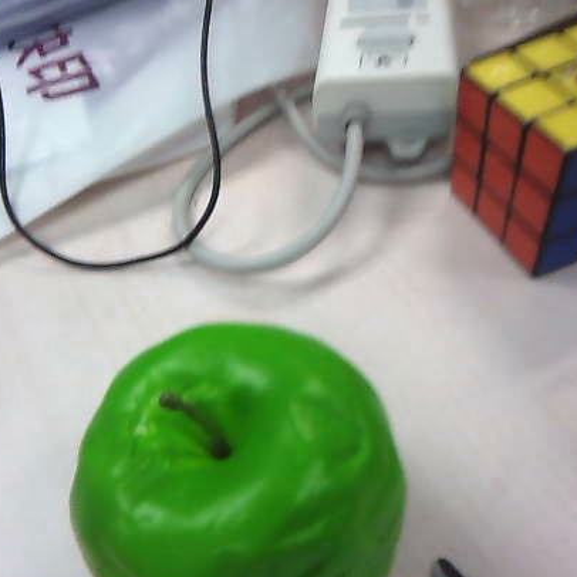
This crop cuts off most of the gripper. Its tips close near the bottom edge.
(1) tell me up or down in the wrist image to point at the puzzle cube
A. up
B. down
Solution: A. up
(2) In the wrist view, how should the gripper be shifted to sit in line with the power strip?
A. right 6.4 cm; down 3.2 cm
B. left 6.4 cm; down 3.2 cm
C. right 6.4 cm; up 3.2 cm
D. left 6.4 cm; up 3.2 cm
Solution: C. right 6.4 cm; up 3.2 cm
(3) Exercise: find the lateral displacement from the fingertips to the puzzle cube.
A. right 10.4 cm
B. left 10.4 cm
Solution: A. right 10.4 cm
(4) how far forward along the approach axis is the power strip relative to the finger tips
A. 20.6 cm
B. 41.7 cm
C. 10.2 cm
Solution: A. 20.6 cm
(5) After going 20 cm forward, am I still short of the puzzle cube?
A. Yes
B. No
Solution: B. No
